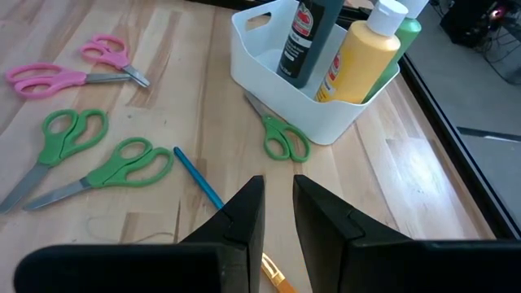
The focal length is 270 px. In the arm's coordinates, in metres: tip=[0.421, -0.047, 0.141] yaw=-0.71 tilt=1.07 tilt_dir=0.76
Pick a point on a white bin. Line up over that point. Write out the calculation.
White bin: at (326, 115)
Spot straight below the gripper: (239, 283)
Offset right in the image ≈ 0.082 m
Offset up in the image ≈ 0.161 m
Image right, in the arm's axes = (cos(yaw), sin(yaw)) = (cos(-0.71), sin(-0.71)) = (0.758, -0.652)
Image up, in the arm's axes = (-sin(yaw), cos(yaw)) = (0.652, 0.758)
Move = offset right × image right + offset up × image up = 0.082 × (0.758, -0.652) + 0.161 × (0.652, 0.758) = (0.167, 0.069) m
Goal = tip + move = (0.421, -0.047) + (0.167, 0.069) = (0.588, 0.022) m
Distance to move = √(0.167² + 0.069²) = 0.181 m
Lined up to begin with (within 0.02 m)? 0.181 ≥ 0.02, so no
